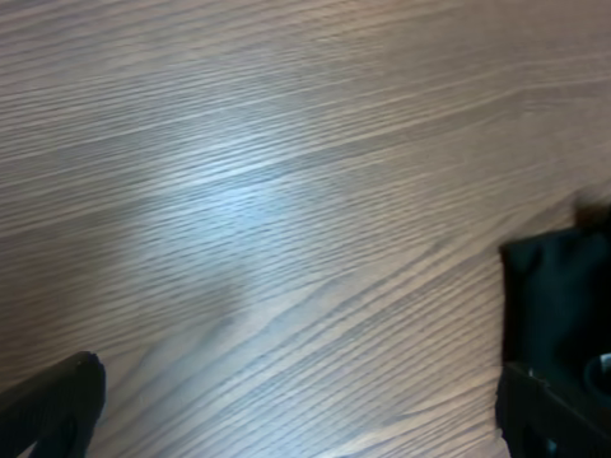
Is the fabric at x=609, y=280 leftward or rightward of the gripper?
Right
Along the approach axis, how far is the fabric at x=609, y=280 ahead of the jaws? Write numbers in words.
Twenty-two centimetres
